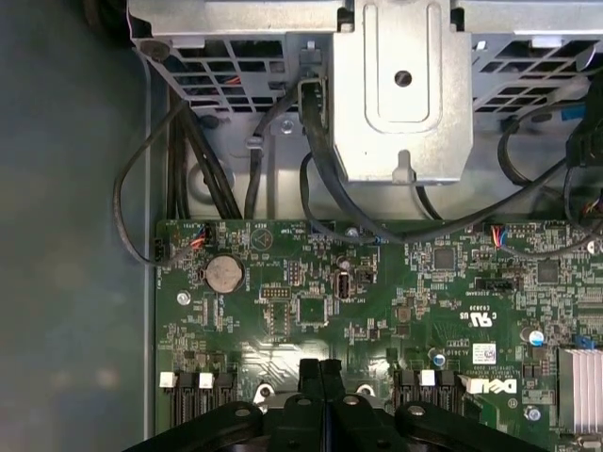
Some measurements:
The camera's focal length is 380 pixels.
I want to know how far pixel (87, 245) is from the camera.
[1] 21.4 cm
[2] 10.5 cm
[3] 7.3 cm
[4] 15.0 cm
-> 4
what depth is pixel (143, 143) at
[1] 18.5 cm
[2] 39.1 cm
-> 1
For the log: distance between pixel (402, 89) and pixel (444, 290)?
[1] 22.9 cm
[2] 42.5 cm
[3] 79.1 cm
[4] 12.3 cm
-> 4
